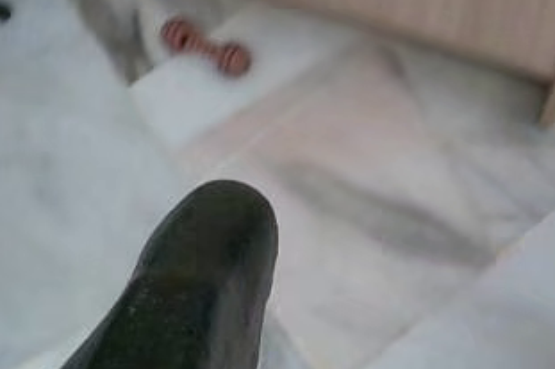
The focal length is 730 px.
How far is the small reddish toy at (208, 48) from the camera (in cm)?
91.1
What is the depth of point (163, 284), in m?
0.073
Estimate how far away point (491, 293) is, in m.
0.775
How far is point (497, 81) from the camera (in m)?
0.890
